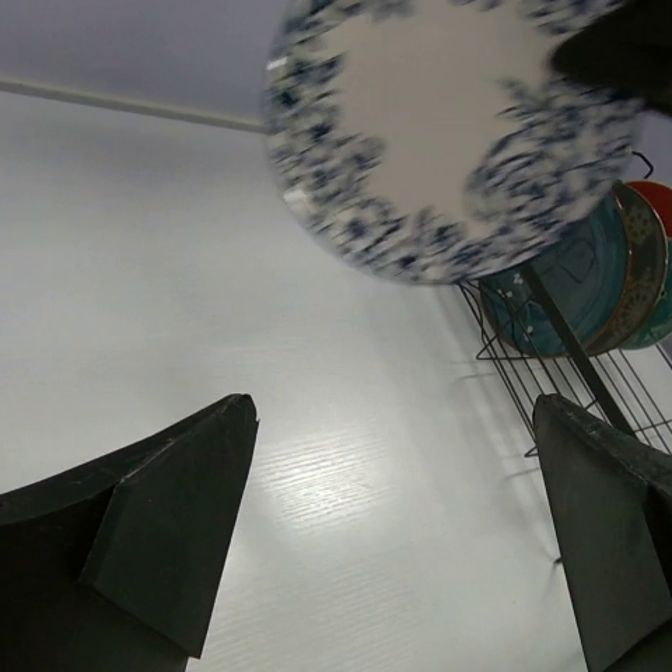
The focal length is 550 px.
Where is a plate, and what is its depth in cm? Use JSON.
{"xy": [436, 157], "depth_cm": 31.6}
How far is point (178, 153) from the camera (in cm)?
58.4
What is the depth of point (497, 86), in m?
0.305
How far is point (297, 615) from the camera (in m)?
0.370
